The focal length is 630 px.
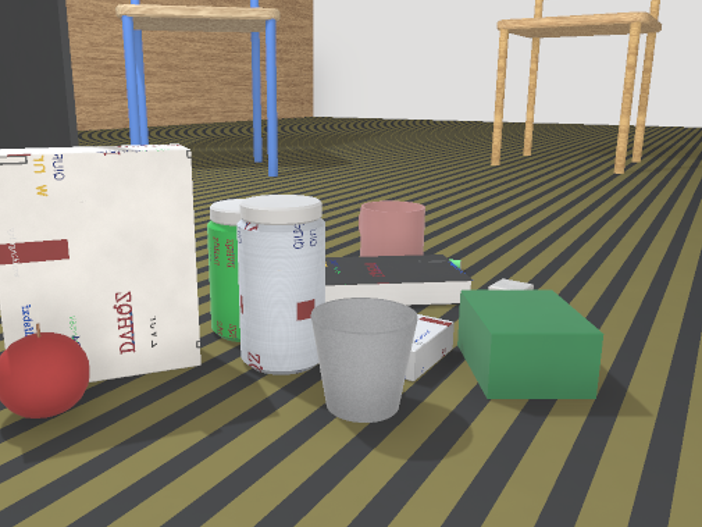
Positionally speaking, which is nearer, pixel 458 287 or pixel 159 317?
pixel 159 317

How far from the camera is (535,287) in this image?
822mm

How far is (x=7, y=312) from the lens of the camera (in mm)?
495

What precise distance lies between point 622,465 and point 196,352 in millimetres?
351

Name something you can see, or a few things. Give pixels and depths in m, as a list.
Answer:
- box (98, 252): 0.512 m
- mug (391, 228): 0.871 m
- jar (280, 281): 0.530 m

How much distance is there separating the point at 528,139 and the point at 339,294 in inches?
74.78

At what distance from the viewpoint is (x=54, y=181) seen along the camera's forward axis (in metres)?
0.485

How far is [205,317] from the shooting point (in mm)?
694

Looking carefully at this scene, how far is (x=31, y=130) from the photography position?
67.7cm

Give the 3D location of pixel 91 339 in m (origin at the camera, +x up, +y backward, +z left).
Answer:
(-0.065, -0.527, 0.220)

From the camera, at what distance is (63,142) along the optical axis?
2.053 ft

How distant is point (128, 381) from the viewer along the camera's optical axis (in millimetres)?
540

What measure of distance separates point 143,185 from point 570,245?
74.8cm

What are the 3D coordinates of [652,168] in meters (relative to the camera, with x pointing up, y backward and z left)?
(0.303, -2.065, -0.963)

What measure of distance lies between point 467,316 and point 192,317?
0.250 meters

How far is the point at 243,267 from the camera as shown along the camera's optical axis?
0.542m
